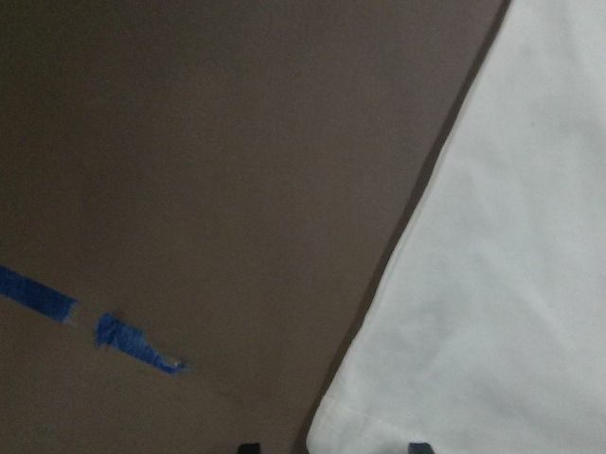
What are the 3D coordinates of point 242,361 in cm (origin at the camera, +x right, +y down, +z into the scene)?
(-2.3, 5.0, 16.6)

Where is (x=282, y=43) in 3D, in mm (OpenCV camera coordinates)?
(-8, -72, 171)

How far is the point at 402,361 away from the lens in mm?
164

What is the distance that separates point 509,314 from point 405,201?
0.057 metres

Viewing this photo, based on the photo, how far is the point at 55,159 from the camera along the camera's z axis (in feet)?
0.562

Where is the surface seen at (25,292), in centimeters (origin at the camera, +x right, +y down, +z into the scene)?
(-10.7, 2.4, 16.9)

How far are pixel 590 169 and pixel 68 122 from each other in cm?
20.2

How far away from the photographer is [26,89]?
0.173m

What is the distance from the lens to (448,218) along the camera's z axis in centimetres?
16.7

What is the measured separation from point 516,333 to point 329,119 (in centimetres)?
10.7

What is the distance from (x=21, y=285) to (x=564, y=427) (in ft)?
0.697

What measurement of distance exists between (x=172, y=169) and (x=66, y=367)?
85 millimetres

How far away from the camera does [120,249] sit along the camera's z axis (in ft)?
0.554

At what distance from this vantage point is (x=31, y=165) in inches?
6.74

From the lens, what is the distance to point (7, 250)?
170 millimetres

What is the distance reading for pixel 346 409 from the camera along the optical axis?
0.164m

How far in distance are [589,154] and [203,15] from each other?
15.9 cm

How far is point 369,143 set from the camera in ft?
0.553
